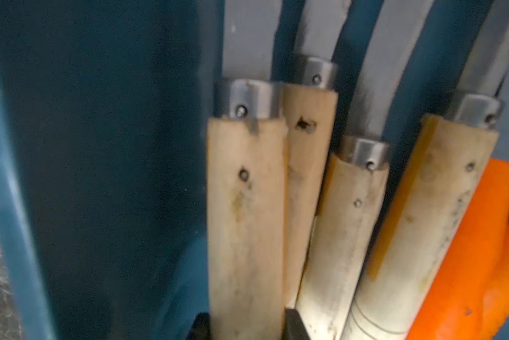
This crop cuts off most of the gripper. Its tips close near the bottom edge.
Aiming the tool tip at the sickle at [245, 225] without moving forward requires 1 mm left and 48 mm up.
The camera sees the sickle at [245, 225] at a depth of 66 mm.
